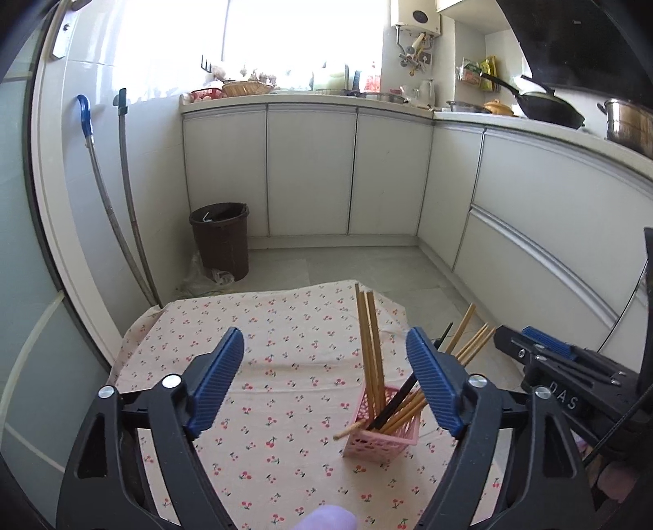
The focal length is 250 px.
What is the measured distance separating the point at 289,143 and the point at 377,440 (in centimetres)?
110.2

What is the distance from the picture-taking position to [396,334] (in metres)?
0.477

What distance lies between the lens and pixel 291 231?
124.9cm

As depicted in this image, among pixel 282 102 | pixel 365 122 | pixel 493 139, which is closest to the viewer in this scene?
pixel 493 139

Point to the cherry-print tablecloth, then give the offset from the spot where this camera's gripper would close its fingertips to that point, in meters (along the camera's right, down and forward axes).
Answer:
(265, 367), offset (-0.102, 0.136, 0.264)

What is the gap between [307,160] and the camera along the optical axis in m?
1.069

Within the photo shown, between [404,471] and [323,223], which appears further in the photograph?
[323,223]

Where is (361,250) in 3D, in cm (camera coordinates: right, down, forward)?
(19.0, -8.4, 134.9)

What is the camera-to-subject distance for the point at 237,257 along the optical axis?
997 millimetres

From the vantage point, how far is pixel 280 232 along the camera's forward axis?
4.075 ft

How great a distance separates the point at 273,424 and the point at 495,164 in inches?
38.74

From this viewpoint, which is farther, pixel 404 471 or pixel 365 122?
pixel 365 122

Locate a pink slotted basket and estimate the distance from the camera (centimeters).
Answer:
(382,424), 25.8 centimeters

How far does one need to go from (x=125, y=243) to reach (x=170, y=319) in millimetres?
213

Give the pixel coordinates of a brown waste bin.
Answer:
[223,240]

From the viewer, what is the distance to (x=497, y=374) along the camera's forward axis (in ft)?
2.122

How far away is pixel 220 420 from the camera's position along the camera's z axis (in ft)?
0.991

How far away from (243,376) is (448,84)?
1808 millimetres

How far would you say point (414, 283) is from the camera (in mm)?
1107

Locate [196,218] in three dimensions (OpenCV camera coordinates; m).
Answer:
(-0.559, -0.207, 0.966)
